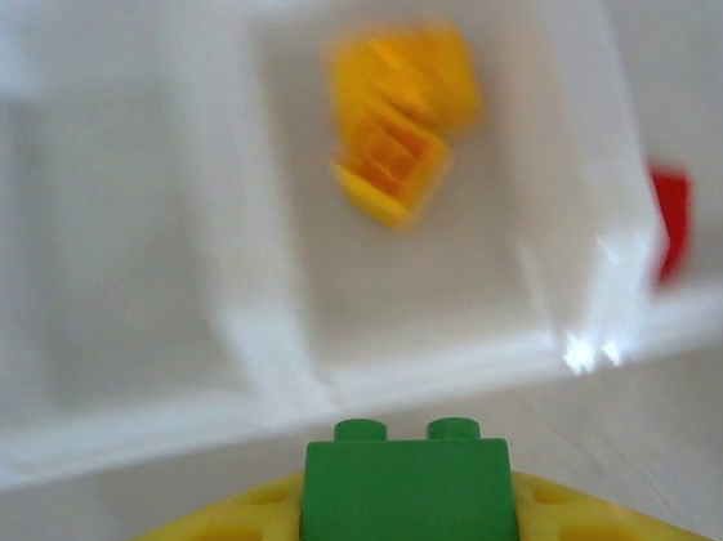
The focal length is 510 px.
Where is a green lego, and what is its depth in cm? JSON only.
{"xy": [410, 527], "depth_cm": 7.4}
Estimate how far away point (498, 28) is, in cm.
20.9
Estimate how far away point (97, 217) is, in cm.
23.3
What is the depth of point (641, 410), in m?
0.235
